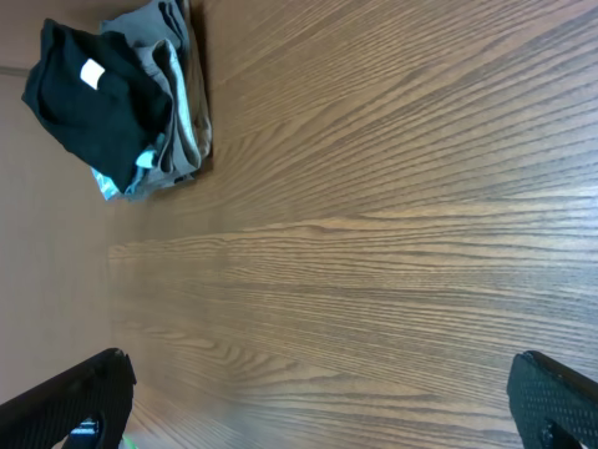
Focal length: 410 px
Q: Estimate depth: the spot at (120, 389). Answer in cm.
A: Around 9.2cm.
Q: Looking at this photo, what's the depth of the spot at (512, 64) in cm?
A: I'd estimate 28.9cm.
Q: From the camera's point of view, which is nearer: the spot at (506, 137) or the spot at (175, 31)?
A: The spot at (506, 137) is nearer.
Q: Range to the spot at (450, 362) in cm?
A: Estimated at 33.2cm.
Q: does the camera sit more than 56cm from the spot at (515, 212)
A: no
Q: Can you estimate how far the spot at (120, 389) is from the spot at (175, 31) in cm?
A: It's about 60.0cm.
